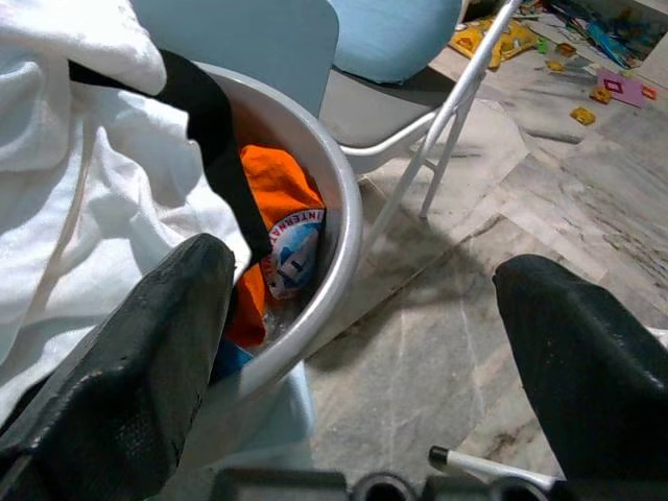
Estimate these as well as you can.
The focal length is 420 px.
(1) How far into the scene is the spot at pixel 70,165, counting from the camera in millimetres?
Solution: 181 millimeters
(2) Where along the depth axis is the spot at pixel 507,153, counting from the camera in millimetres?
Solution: 1315 millimeters
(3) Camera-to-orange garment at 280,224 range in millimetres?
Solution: 329 millimeters
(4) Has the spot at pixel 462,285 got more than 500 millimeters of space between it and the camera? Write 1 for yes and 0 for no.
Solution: 1
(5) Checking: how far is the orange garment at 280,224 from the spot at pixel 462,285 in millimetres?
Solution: 756 millimeters
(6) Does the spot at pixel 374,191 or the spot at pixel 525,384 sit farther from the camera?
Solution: the spot at pixel 374,191
